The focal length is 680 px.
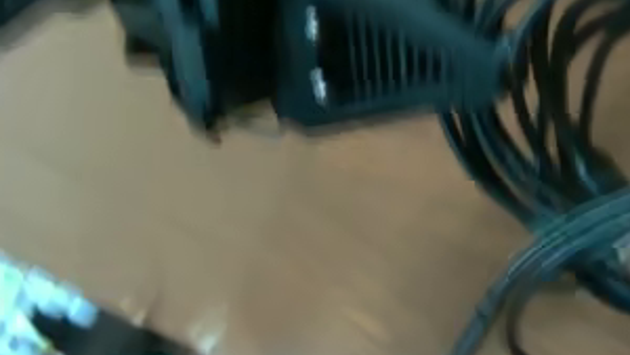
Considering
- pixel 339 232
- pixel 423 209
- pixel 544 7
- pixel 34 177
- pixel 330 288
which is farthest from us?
pixel 34 177

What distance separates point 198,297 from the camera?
3.298ft

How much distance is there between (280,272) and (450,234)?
342 millimetres

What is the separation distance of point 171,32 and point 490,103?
105 millimetres

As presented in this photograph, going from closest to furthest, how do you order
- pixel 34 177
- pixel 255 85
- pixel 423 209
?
pixel 255 85, pixel 423 209, pixel 34 177

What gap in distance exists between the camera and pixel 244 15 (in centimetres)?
21.6

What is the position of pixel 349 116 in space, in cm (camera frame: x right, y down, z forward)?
(1.1, -2.0, 22.1)

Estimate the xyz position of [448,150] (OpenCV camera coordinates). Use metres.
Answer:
(0.120, -0.025, 0.608)

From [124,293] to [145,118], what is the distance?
25.1cm

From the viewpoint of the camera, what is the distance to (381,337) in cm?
56.0

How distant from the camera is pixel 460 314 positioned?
477 millimetres

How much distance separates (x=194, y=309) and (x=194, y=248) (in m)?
0.092

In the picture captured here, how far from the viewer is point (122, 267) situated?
3.205 feet

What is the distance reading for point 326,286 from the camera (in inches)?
27.68

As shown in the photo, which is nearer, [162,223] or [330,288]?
[330,288]

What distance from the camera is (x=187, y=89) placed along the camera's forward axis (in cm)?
22.8

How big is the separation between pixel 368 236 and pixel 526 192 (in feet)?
1.568

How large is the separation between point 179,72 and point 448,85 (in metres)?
0.090

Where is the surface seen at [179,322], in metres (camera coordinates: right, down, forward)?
(-0.197, 0.210, 1.007)

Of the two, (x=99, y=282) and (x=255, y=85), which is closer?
(x=255, y=85)

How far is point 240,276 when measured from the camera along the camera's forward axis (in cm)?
98.7

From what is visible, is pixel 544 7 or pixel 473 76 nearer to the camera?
pixel 544 7

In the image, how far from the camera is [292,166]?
3.289 ft
